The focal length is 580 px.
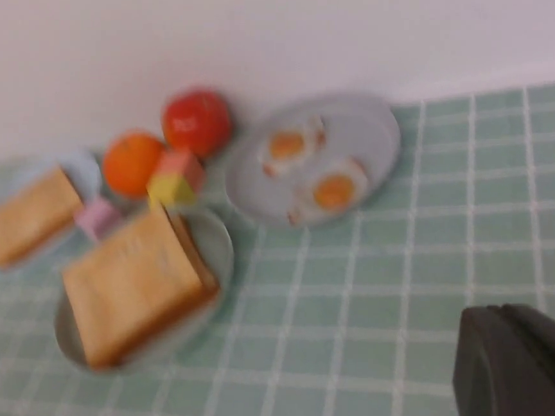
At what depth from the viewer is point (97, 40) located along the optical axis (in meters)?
0.662

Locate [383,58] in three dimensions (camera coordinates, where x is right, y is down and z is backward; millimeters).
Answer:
(109, -155, -606)

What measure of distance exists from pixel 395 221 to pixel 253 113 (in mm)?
255

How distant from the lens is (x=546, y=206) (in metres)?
0.479

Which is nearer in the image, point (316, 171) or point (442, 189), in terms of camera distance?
point (442, 189)

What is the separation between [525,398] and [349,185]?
0.478m

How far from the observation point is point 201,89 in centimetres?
66.8

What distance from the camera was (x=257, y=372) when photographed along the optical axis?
1.527ft

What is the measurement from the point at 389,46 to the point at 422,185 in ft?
0.503

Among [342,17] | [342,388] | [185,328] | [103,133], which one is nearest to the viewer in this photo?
[342,388]

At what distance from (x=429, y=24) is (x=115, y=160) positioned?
355mm

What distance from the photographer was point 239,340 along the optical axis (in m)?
0.493

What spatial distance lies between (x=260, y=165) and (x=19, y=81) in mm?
349

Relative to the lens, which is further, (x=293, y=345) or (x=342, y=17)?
(x=342, y=17)

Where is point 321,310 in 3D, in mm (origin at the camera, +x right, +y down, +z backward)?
(37, 85, -485)

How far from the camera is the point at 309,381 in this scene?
17.48 inches

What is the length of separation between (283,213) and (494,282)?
0.682 feet

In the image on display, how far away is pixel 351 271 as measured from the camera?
0.502 metres

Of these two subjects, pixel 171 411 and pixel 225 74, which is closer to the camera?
pixel 171 411

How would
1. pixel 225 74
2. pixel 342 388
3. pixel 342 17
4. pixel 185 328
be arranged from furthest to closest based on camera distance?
pixel 225 74 > pixel 342 17 > pixel 185 328 > pixel 342 388

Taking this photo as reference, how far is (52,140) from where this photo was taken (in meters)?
0.815

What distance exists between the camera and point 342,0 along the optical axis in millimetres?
563

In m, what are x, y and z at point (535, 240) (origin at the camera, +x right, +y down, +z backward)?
(0.201, 0.025, -0.461)
